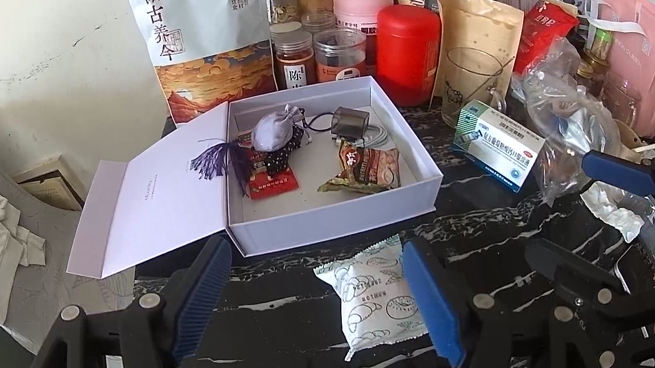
If the camera were centred on the red canister at 406,54 and should pan to centre the red sachet at 274,182, which pan direction would be an error, left or right? Answer: Right.
Considering only the white snack packet at 373,299 and the purple tassel at 215,161, is the purple tassel at 215,161 in the background or the foreground? Answer: The background.
If the camera had to face away from the green-and-white medicine carton at 497,149, which way would it rotate, right or left? Answer: Left.
